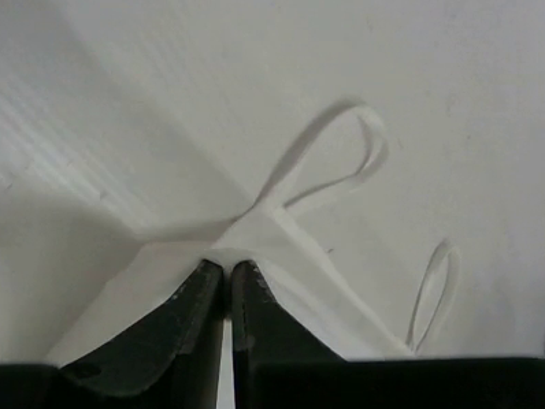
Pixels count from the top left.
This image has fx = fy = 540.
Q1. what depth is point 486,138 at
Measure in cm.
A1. Point 486,138 sits about 43.2cm away.

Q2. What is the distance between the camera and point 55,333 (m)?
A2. The camera is 0.182m from point 55,333.

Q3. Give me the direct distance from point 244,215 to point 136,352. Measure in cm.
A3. Estimated: 16.2cm.

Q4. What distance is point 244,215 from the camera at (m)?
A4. Point 244,215 sits about 0.243m away.

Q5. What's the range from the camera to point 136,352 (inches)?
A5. 3.2in, roughly.

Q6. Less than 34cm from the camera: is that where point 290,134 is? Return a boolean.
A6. True

